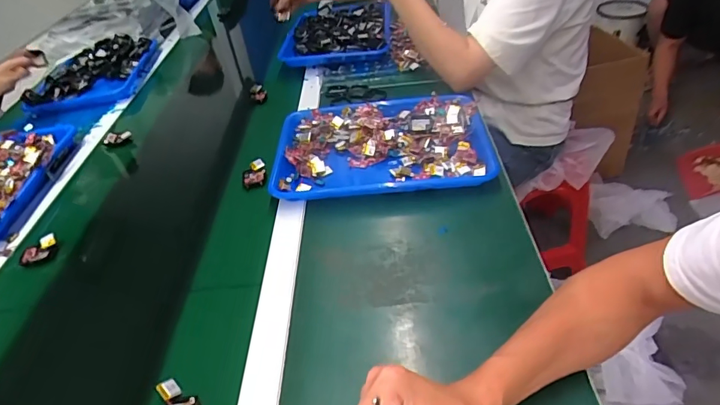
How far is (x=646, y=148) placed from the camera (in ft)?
5.857

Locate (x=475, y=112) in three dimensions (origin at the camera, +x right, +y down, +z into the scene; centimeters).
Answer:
(19.0, -14.7, 76.0)

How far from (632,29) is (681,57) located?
1.252 feet

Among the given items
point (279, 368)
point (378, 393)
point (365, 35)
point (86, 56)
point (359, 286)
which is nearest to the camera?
point (378, 393)

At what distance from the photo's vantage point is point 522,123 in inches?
41.09

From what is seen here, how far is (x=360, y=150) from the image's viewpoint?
73.8 cm

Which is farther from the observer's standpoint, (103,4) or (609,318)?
(103,4)

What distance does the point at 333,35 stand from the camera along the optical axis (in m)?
1.036

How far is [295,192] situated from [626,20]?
6.510ft

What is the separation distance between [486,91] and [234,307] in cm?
75.9

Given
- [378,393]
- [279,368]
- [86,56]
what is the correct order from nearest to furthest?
[378,393]
[279,368]
[86,56]

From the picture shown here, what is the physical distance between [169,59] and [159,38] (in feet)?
0.299

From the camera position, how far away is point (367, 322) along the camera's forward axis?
51.2cm

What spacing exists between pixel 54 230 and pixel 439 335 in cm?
58.1

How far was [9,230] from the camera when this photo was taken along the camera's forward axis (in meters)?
0.707

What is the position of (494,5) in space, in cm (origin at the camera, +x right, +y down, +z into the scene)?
(23.2, -34.0, 80.3)

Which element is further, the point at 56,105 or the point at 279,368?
the point at 56,105

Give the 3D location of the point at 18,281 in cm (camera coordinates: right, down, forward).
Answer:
(-46.8, 10.8, 63.7)

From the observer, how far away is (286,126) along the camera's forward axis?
806mm

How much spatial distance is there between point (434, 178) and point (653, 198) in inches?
46.73

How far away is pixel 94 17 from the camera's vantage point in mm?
1213

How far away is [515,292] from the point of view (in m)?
0.522

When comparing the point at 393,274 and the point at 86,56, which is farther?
the point at 86,56
